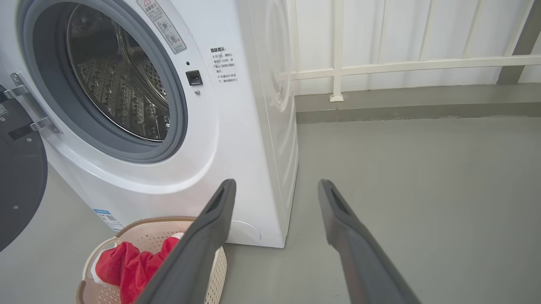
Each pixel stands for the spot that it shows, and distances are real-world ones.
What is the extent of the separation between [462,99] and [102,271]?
1.33 metres

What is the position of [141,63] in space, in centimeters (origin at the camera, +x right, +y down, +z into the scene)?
(-40.0, -27.4, 62.1)

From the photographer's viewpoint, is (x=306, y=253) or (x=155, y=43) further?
(x=306, y=253)

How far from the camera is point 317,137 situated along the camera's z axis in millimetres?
918

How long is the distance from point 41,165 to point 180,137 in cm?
32.5

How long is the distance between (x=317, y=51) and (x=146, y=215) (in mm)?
909

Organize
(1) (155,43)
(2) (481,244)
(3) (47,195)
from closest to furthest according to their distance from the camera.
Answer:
1. (1) (155,43)
2. (2) (481,244)
3. (3) (47,195)

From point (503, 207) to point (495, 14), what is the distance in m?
0.78

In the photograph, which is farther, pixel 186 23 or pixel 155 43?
pixel 155 43

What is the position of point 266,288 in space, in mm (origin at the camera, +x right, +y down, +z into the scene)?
(-12, 292, 442)

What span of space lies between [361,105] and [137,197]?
0.92 m

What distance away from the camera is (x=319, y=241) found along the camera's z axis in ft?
1.69

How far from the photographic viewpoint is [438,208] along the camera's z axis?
0.53 m

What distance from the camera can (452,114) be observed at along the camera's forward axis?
876mm

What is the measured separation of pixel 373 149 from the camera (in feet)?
2.59

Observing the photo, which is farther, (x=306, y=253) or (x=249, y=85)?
(x=306, y=253)

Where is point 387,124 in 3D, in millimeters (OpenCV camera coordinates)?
(515, -125, 927)

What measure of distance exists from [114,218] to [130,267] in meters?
0.25

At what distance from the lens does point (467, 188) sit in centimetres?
56.9

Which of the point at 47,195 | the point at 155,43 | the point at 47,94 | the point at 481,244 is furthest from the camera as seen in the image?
the point at 47,195

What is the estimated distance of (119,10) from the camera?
27.0cm

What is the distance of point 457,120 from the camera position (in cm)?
85.9

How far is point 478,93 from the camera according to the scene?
900 mm
